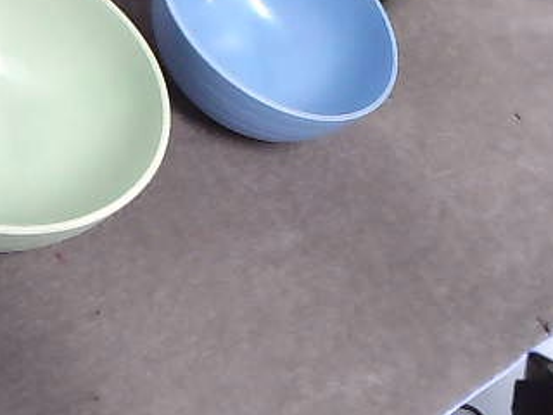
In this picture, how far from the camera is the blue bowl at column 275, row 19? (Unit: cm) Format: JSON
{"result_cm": 46.4}
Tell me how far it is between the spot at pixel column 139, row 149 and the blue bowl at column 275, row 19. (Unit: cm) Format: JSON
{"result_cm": 17.0}
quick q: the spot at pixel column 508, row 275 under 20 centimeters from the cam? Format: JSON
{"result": false}
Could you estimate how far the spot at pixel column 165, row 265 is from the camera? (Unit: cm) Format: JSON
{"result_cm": 35.9}
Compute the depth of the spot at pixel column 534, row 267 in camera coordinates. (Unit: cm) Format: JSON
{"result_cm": 48.5}
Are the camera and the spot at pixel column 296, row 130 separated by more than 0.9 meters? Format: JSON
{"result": false}
